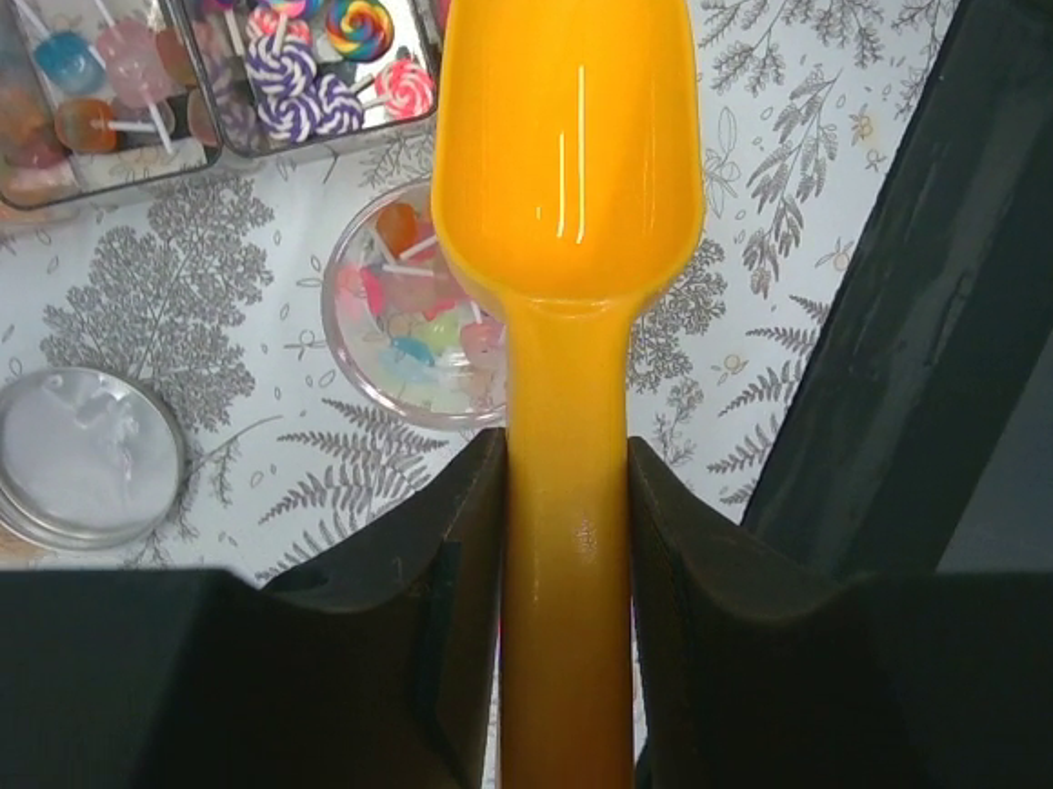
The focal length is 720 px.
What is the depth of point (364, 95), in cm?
30.2
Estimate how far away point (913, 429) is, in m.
0.378
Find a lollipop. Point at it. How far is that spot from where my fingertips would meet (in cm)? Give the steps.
Where the fingertips would meet: pixel (561, 446), depth ≈ 14.9 cm
Lollipop: pixel (361, 29), depth ≈ 29.1 cm
Forward = object depth − fingertip depth = 29.1 − 14.9 = 14.2 cm
Right of the fingertips ≈ -8.4 cm
Down from the fingertips ≈ -15.3 cm
Total distance = √(forward² + right² + down²) = √(14.2² + (-8.4)² + (-15.3)²) = 22.5 cm
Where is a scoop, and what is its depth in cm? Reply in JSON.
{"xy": [568, 189], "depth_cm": 15.2}
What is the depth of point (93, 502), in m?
0.327
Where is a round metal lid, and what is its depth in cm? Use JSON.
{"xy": [91, 448], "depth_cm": 32.1}
